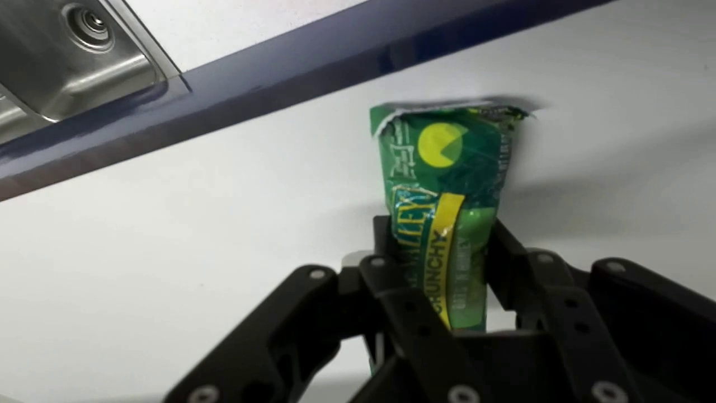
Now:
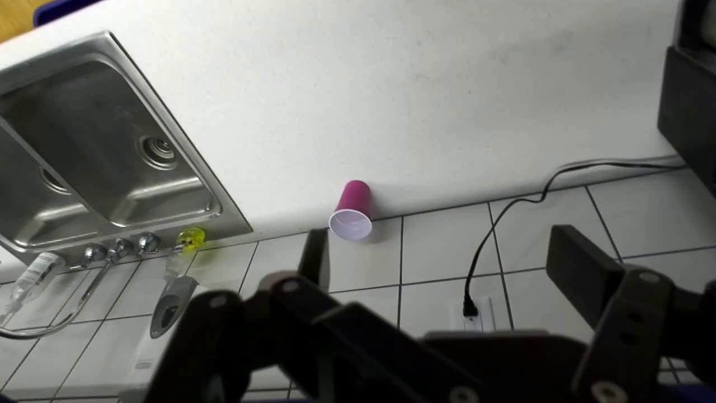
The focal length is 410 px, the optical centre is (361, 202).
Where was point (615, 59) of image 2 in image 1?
out of view
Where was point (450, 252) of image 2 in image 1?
hidden
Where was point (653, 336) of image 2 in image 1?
on the gripper
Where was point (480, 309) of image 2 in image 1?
hidden
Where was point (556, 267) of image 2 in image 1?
on the gripper
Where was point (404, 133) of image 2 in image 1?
out of view
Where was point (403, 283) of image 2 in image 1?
hidden
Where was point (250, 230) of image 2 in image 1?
hidden
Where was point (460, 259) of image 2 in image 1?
hidden
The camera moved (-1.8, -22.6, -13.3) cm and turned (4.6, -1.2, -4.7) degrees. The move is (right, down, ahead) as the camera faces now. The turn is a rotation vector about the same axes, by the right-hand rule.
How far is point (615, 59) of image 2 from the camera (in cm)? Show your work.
Same point in image 1: out of view, so can't triangulate
Estimated depth ≈ 69.0 cm
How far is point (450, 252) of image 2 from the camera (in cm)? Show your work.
Same point in image 1: hidden, so can't triangulate
Estimated depth ≈ 84.6 cm
